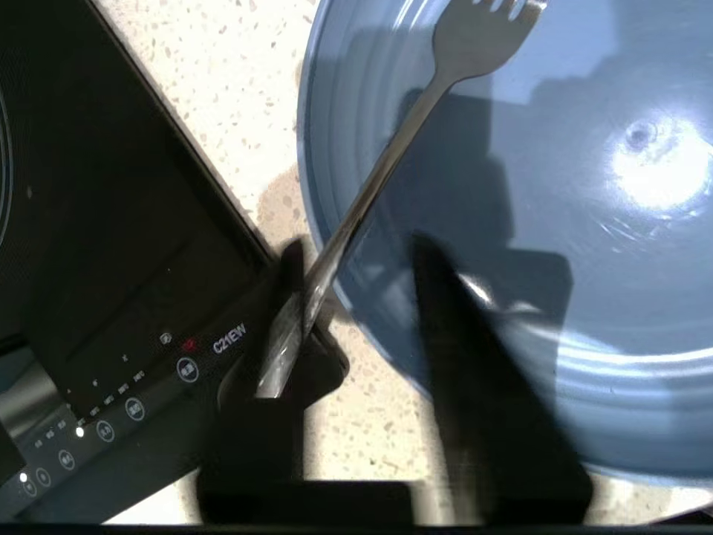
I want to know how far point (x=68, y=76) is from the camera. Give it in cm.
20.3 centimetres
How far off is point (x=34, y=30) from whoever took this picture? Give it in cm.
20.3 centimetres
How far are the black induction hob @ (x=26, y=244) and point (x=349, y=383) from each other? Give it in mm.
178 millimetres
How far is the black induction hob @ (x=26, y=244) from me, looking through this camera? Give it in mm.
230 millimetres
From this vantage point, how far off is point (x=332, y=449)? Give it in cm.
21.3 centimetres
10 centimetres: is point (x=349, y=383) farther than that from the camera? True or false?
true
